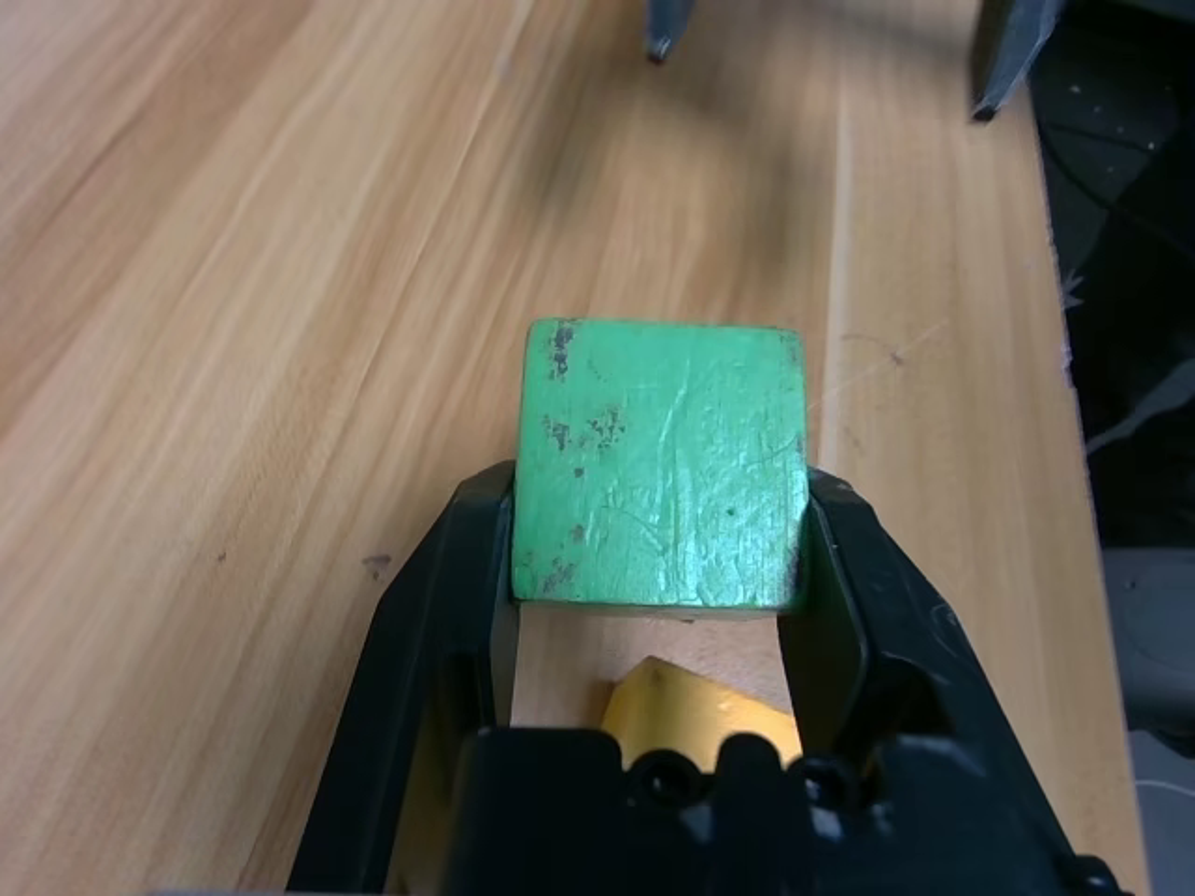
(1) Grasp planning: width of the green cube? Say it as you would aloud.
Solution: Four centimetres
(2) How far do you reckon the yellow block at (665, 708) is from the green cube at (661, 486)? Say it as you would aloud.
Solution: Seven centimetres
